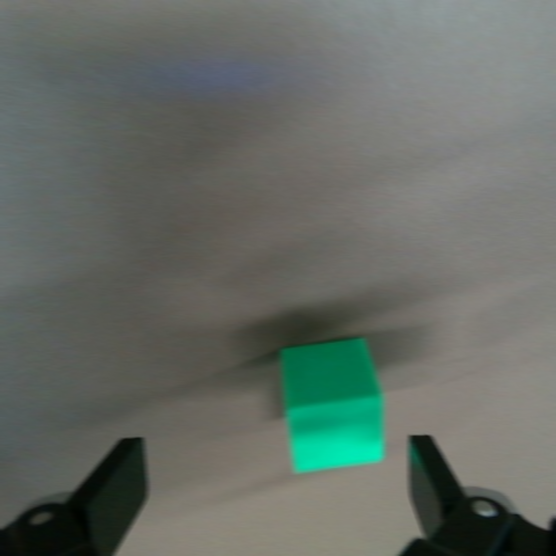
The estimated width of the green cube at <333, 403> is 3.5 centimetres.
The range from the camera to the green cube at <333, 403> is 16.1 centimetres.
